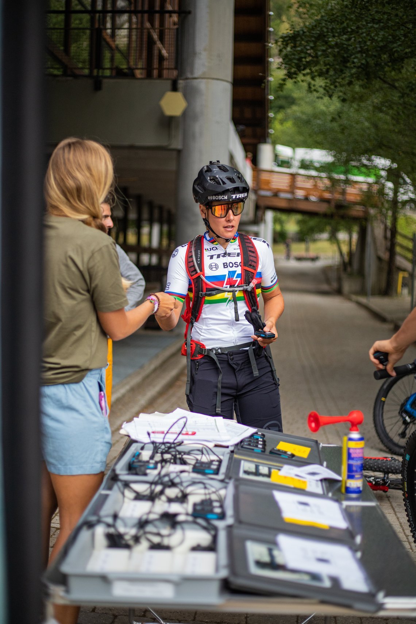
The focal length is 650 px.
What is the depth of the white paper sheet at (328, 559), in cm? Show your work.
Edge pixels: (276, 541), (366, 575)
Physical size parallel to the image plane ≈ 26.5 cm
Size in pixels = √((366 − 276)² + (575 − 541)²) = 96 px
Depth = focal length × physical size ÷ size in pixels = 650 × 26.5 ÷ 96 = 179.4 cm
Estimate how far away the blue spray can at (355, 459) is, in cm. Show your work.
Edge pixels: (355, 431), (353, 494)
Physical size parallel to the image plane ≈ 22.6 cm
Size in pixels = √((355 − 353)² + (494 − 431)²) = 63 px
Depth = focal length × physical size ÷ size in pixels = 650 × 22.6 ÷ 63 = 233.2 cm
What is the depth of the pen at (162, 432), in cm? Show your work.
Edge pixels: (151, 432), (195, 433)
Physical size parallel to the image plane ≈ 18.4 cm
Size in pixels = √((195 − 151)² + (433 − 432)²) = 44 px
Depth = focal length × physical size ÷ size in pixels = 650 × 18.4 ÷ 44 = 271.8 cm
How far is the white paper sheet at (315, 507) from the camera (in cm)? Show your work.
Edge pixels: (272, 491), (347, 527)
Physical size parallel to the image plane ≈ 27.0 cm
Size in pixels = √((347 − 272)² + (527 − 491)²) = 83 px
Depth = focal length × physical size ÷ size in pixels = 650 × 27.0 ÷ 83 = 211.4 cm
